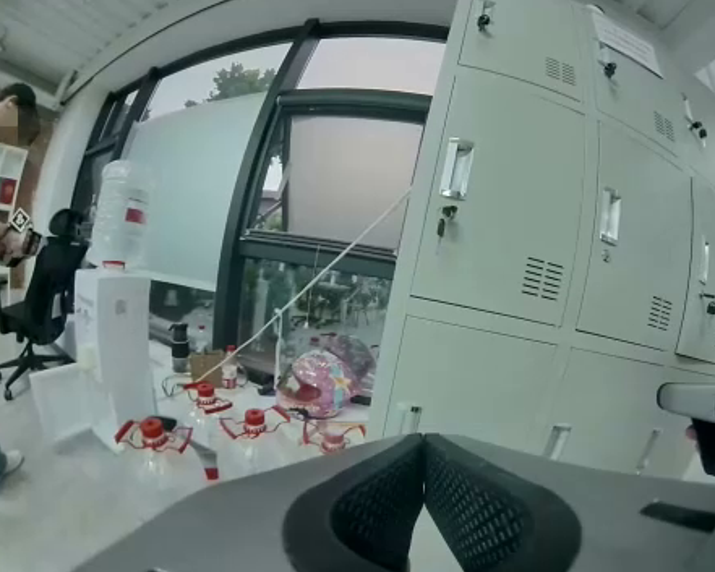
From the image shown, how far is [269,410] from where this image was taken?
2.735 ft

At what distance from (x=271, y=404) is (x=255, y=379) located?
0.255m

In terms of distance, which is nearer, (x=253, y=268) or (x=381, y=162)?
(x=381, y=162)

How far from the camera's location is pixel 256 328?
1.473 meters

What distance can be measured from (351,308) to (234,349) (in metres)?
0.623

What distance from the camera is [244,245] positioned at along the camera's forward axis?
1354 millimetres

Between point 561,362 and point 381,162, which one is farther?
point 381,162

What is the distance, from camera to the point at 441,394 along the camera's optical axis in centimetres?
35.8

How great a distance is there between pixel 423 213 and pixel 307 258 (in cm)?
93.8

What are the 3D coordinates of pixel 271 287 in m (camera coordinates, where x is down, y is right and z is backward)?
(0.004, -0.494, -1.438)

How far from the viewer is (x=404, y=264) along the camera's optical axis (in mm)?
383

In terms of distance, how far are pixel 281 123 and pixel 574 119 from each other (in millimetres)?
1509

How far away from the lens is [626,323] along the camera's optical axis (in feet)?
0.901

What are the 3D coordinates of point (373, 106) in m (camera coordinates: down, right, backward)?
(-0.983, 0.043, -1.221)

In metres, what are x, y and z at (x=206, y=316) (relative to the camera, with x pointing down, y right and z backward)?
(0.172, -0.964, -1.513)

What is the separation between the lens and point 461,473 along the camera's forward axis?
0.217 feet

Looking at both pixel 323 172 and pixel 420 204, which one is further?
pixel 323 172

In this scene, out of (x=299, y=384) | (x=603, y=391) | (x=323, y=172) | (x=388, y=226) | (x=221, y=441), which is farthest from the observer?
(x=323, y=172)

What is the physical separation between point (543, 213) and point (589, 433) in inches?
17.09

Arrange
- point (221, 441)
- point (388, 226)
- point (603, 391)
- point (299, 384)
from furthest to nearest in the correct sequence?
1. point (388, 226)
2. point (299, 384)
3. point (221, 441)
4. point (603, 391)

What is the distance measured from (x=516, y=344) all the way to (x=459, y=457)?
33.8 centimetres

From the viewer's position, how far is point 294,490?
0.205ft

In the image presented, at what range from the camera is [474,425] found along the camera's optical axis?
341 millimetres
